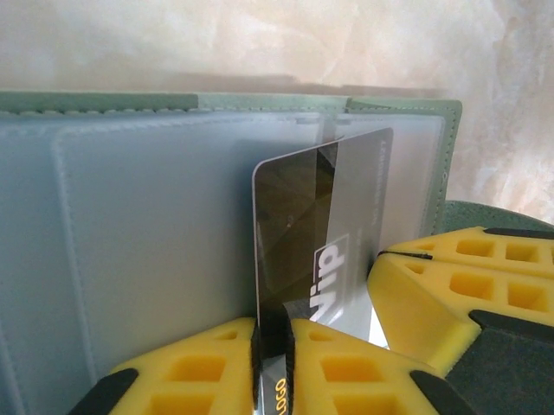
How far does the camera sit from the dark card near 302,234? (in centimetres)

8.4

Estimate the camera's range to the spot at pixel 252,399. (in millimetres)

83

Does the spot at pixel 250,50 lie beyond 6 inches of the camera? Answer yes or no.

No

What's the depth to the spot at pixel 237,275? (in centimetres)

8.2

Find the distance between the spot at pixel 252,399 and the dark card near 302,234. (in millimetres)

42

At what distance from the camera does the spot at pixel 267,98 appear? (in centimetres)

7.9

